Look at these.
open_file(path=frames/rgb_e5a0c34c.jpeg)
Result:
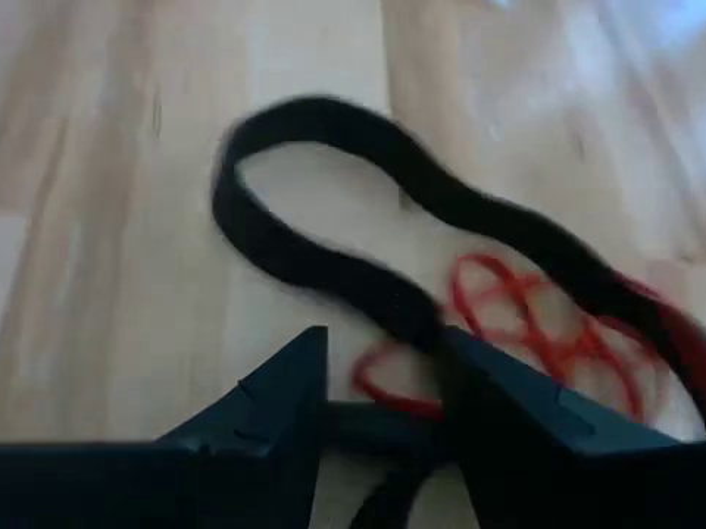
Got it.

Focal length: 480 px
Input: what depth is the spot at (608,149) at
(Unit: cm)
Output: Depth: 18.1 centimeters.
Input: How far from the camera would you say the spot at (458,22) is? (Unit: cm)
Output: That's 18.6 centimeters.
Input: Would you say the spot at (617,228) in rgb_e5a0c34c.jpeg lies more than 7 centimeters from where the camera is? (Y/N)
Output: Y.
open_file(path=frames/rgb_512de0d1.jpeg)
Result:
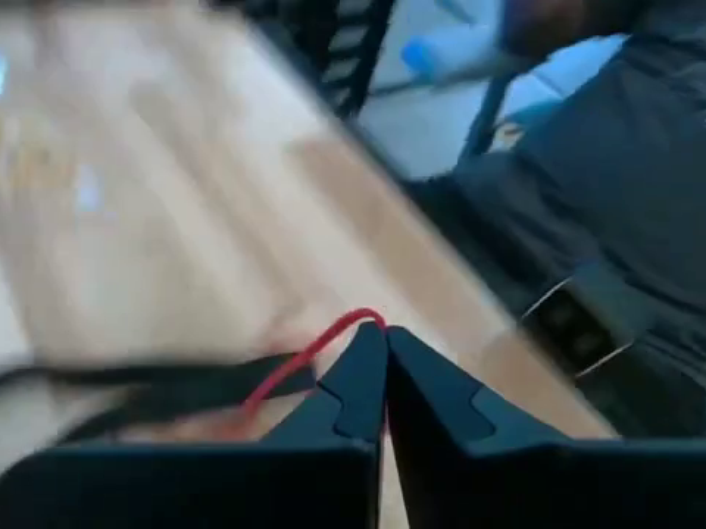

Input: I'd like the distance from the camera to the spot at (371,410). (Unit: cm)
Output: Roughly 6.6 centimeters from the viewpoint.
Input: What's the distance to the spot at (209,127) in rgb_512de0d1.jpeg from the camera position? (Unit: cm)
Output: I'd estimate 32.3 centimeters.
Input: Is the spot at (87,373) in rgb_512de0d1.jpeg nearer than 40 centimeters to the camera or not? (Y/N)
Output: Y.
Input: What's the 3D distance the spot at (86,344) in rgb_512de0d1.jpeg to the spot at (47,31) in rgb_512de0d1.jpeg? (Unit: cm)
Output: Close to 26.8 centimeters.
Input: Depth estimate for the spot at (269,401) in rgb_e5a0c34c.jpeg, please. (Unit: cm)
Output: Approximately 6.8 centimeters.
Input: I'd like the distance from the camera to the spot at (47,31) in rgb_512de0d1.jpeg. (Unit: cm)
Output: Close to 34.5 centimeters.
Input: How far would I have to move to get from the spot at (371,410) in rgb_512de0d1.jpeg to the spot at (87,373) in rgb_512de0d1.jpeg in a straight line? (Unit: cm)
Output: Just about 18.7 centimeters.
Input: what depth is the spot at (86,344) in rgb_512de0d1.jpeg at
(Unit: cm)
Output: About 21.5 centimeters.
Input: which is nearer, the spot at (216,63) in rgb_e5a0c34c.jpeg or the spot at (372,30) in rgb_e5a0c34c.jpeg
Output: It looks like the spot at (216,63) in rgb_e5a0c34c.jpeg is nearer.
